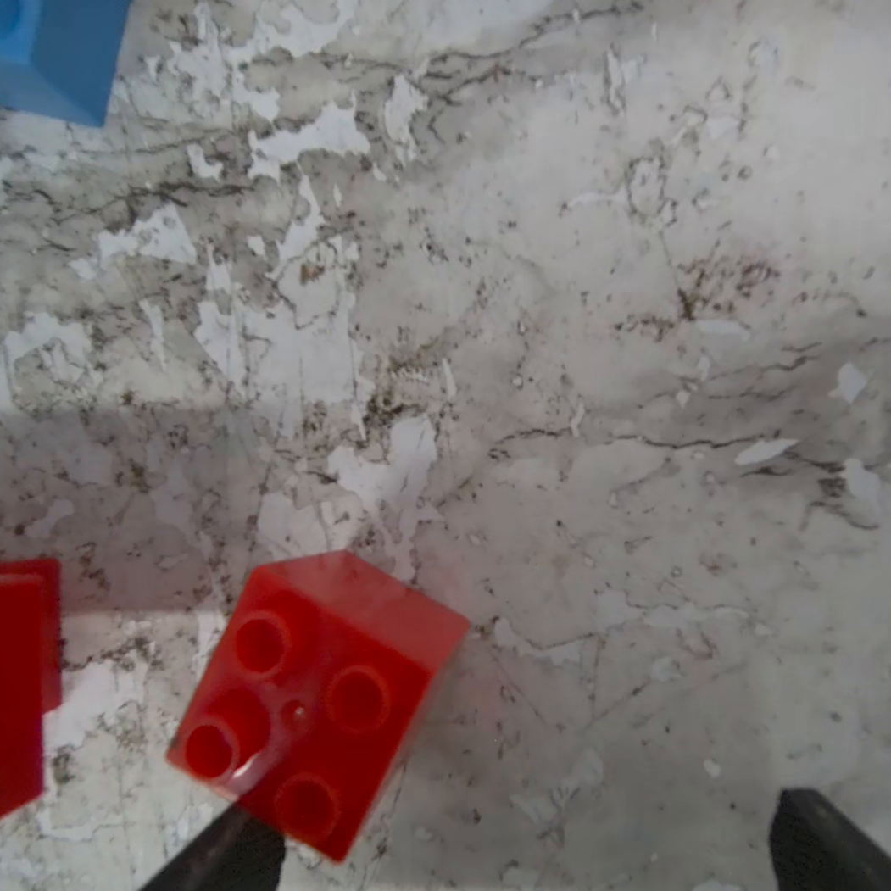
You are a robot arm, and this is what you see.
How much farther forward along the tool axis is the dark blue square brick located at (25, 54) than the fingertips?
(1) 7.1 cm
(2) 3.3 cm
(1) 7.1 cm
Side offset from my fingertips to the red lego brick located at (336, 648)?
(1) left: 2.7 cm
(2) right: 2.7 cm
(1) left: 2.7 cm
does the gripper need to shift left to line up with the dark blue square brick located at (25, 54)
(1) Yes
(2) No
(1) Yes
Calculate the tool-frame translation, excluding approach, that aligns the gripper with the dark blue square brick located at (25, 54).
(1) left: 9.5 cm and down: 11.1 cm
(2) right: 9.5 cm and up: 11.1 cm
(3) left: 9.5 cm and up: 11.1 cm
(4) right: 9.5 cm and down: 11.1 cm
(3) left: 9.5 cm and up: 11.1 cm
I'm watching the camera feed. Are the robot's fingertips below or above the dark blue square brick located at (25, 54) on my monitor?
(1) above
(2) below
(2) below
